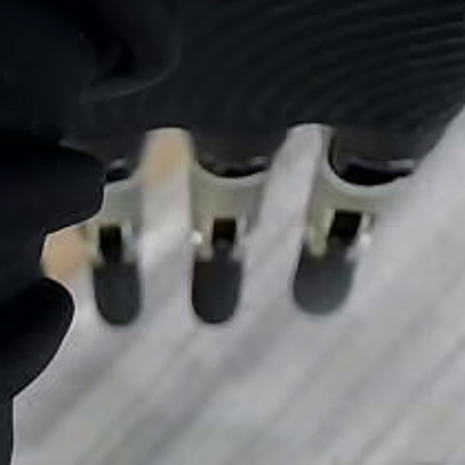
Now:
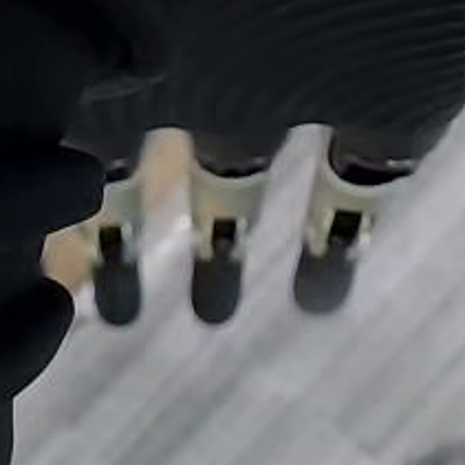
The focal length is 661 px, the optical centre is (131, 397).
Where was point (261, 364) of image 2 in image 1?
[233, 383]
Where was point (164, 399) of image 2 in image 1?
[133, 418]
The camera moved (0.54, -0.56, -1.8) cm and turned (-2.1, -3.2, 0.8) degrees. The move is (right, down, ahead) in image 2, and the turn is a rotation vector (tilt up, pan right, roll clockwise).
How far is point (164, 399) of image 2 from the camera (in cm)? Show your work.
Match in image 1: (133, 418)
Lens distortion: small
Without the rotation = (133, 418) rotated by (2.1, 3.2, -0.8) degrees = (170, 393)
Parallax in x = 170 − 164 = 6 px, too small to triangulate
Depth by eye ≈ 59.5 cm
